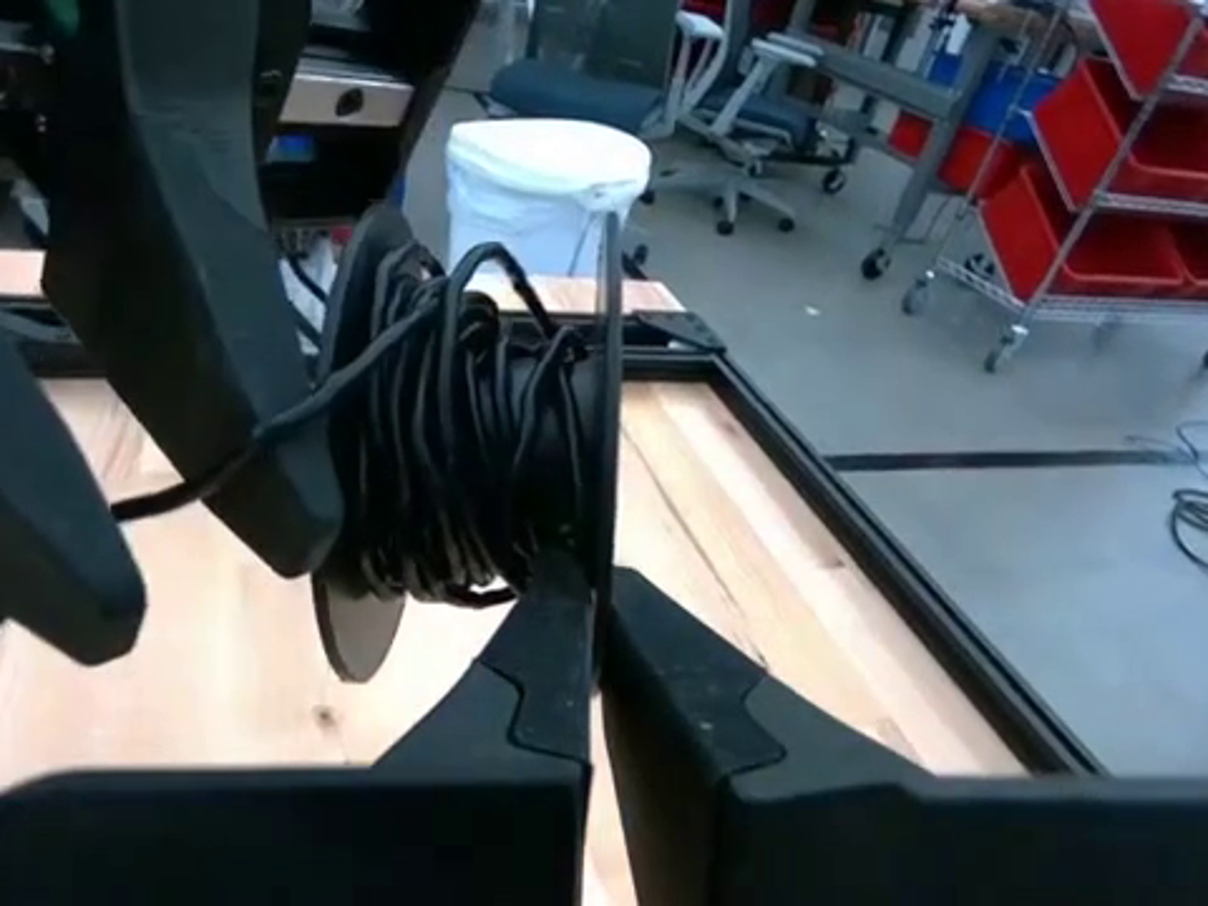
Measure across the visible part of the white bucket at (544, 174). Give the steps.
Physical span ~ 37.9 cm
Edge pixels: (449, 189), (632, 203)
Span in the image = sqrt((632 - 449)**2 + (203 - 189)**2) = 184 px
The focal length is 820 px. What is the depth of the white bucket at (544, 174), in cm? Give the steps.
Depth = focal length * physical span / span in the image = 820 * 37.9 / 184 = 168.9 cm
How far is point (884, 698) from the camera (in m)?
0.405
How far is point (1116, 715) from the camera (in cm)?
151.1
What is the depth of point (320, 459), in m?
0.103
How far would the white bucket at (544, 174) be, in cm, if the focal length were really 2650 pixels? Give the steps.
Depth = focal length * physical span / span in the image = 2650 * 37.9 / 184 = 545.8 cm
